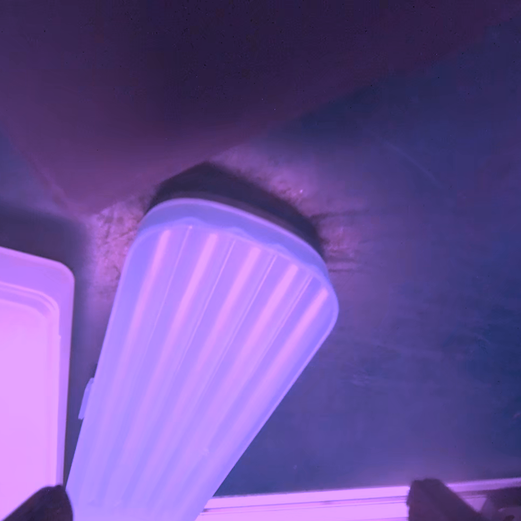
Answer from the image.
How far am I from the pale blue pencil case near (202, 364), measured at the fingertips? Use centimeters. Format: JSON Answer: {"estimate_cm": 5.5}
